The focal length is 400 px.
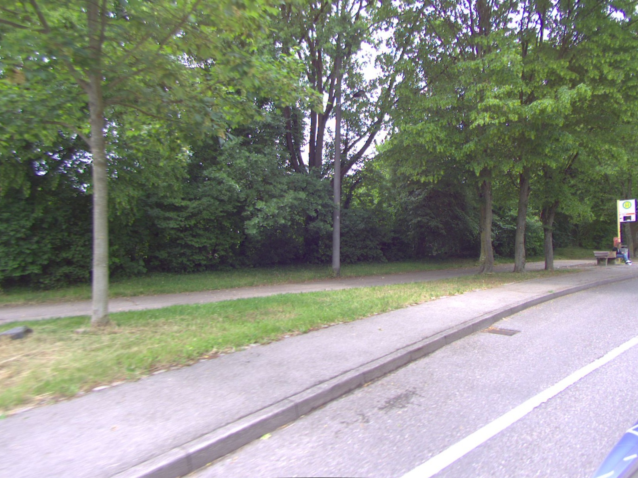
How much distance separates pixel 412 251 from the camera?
24.0 metres

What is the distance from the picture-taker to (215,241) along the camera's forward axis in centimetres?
1575

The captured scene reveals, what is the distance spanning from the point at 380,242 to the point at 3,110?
20010mm

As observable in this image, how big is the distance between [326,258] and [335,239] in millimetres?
4047

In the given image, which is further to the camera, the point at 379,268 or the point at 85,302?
the point at 379,268

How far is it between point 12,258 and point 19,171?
2.29 m

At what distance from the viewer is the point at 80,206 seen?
12921mm

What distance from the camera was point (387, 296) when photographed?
342 inches

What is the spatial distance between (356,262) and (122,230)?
1142 centimetres

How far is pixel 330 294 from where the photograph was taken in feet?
30.6

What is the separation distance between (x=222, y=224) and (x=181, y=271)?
2.36 metres

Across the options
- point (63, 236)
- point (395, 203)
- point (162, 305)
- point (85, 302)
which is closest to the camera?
point (162, 305)

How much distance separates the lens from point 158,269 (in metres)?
15.3

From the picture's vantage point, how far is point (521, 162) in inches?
515

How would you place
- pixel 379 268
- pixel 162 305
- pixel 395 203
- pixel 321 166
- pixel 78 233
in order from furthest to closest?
pixel 395 203 > pixel 321 166 > pixel 379 268 > pixel 78 233 > pixel 162 305

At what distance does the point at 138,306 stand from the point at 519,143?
12597 mm

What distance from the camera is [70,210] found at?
38.8 ft

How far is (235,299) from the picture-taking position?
29.7ft

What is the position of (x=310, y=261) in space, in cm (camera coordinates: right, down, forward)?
(-45, 109, 1998)

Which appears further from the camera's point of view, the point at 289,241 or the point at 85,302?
the point at 289,241

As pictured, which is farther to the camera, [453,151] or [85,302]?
[453,151]

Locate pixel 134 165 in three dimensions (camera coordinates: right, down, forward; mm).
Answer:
(-5422, -2073, 11640)

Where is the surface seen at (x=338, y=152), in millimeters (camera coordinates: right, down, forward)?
(814, -3469, 16467)
